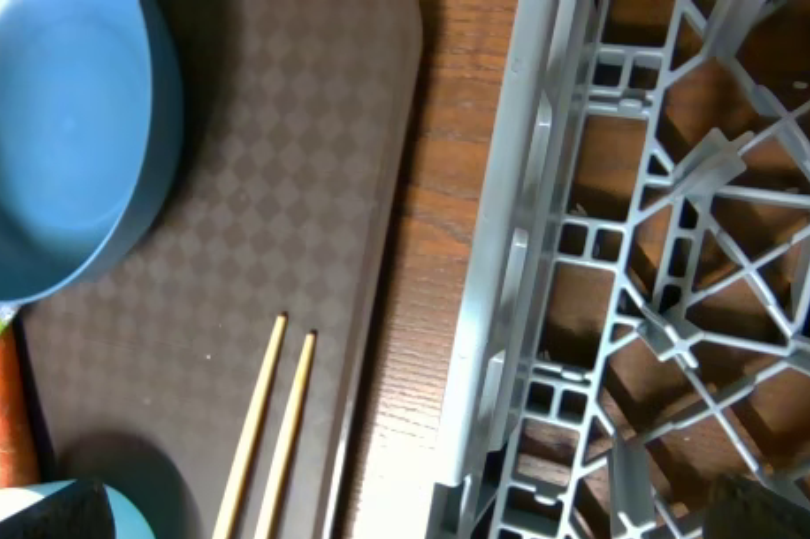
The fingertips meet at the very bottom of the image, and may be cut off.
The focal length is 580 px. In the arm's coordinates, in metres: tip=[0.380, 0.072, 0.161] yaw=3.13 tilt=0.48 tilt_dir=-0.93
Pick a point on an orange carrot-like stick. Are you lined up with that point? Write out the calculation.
Orange carrot-like stick: pixel (7, 460)
Going straight down, the gripper lands at: (513, 396)
Error right in the image ~ -0.302 m
Error up in the image ~ -0.065 m
Image right, in the arm's axes = (cos(yaw), sin(yaw)) = (cos(3.13), sin(3.13)) = (-1.000, 0.012)
Image up, in the arm's axes = (-sin(yaw), cos(yaw)) = (-0.012, -1.000)
Move = error right * image right + error up * image up = -0.302 * (-1.000, 0.012) + (-0.065) * (-0.012, -1.000) = (0.303, 0.061) m
Target = tip + move = (0.380, 0.072) + (0.303, 0.061) = (0.683, 0.133) m
Length of the move = sqrt(0.303**2 + 0.061**2) = 0.309 m
Lined up (within 0.02 m)? 0.309 >= 0.02, so no
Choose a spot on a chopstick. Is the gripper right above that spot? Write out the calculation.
Chopstick: pixel (290, 421)
Going straight down, the gripper lands at: (513, 396)
Error right in the image ~ -0.120 m
Error up in the image ~ -0.029 m
Image right, in the arm's axes = (cos(yaw), sin(yaw)) = (cos(3.13), sin(3.13)) = (-1.000, 0.012)
Image up, in the arm's axes = (-sin(yaw), cos(yaw)) = (-0.012, -1.000)
Move = error right * image right + error up * image up = -0.120 * (-1.000, 0.012) + (-0.029) * (-0.012, -1.000) = (0.120, 0.028) m
Target = tip + move = (0.380, 0.072) + (0.120, 0.028) = (0.500, 0.100) m
Length of the move = sqrt(0.120**2 + 0.028**2) = 0.123 m
Lined up (within 0.02 m)? 0.123 >= 0.02, so no
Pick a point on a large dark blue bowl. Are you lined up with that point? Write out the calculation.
Large dark blue bowl: pixel (20, 94)
Going straight down, the gripper lands at: (513, 396)
Error right in the image ~ -0.294 m
Error up in the image ~ 0.150 m
Image right, in the arm's axes = (cos(yaw), sin(yaw)) = (cos(3.13), sin(3.13)) = (-1.000, 0.012)
Image up, in the arm's axes = (-sin(yaw), cos(yaw)) = (-0.012, -1.000)
Move = error right * image right + error up * image up = -0.294 * (-1.000, 0.012) + 0.150 * (-0.012, -1.000) = (0.292, -0.154) m
Target = tip + move = (0.380, 0.072) + (0.292, -0.154) = (0.672, -0.082) m
Length of the move = sqrt(0.292**2 + (-0.154)**2) = 0.330 m
Lined up (within 0.02 m)? 0.330 >= 0.02, so no
